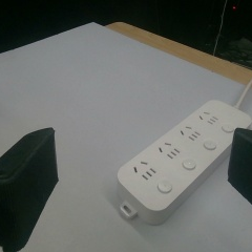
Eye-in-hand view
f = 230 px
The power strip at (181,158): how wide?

7 cm

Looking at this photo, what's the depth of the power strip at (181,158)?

26 cm

